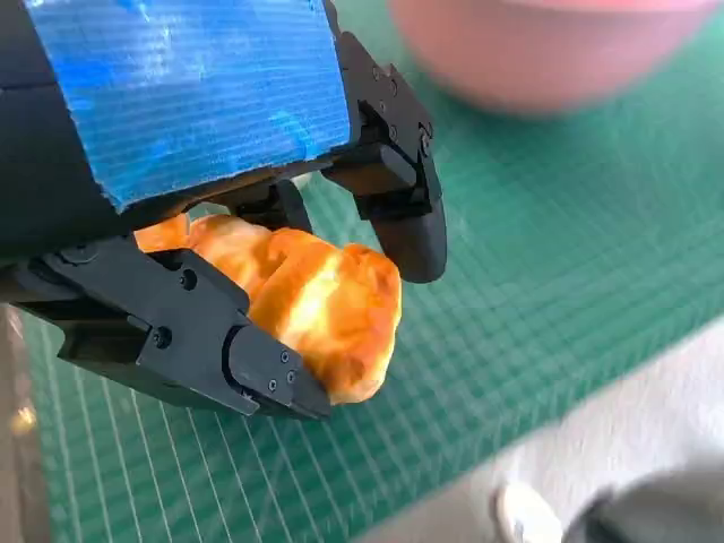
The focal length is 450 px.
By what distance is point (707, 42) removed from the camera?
1.114 ft

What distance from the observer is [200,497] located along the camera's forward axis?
17.0cm

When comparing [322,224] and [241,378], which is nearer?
[241,378]

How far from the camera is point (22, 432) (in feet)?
0.595

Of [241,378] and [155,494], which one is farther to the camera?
[155,494]

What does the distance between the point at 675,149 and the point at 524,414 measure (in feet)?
0.685

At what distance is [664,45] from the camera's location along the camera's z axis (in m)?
0.197

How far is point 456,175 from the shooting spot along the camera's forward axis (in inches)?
10.29

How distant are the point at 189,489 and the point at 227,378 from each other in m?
0.110

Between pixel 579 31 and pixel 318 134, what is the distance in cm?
16.9

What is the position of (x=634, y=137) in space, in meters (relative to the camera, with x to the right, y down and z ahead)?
(0.176, -0.088, 0.282)

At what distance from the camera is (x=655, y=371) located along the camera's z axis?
202mm

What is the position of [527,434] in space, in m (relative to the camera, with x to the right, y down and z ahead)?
(0.070, 0.067, 0.185)

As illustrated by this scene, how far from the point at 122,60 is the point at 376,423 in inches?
6.45

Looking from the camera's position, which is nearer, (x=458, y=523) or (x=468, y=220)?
(x=458, y=523)

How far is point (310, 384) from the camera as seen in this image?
0.115m

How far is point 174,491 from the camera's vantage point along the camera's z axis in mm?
171

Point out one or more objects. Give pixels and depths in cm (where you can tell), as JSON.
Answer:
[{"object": "bread", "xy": [308, 301]}, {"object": "bowl", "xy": [544, 44], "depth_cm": 19.3}]
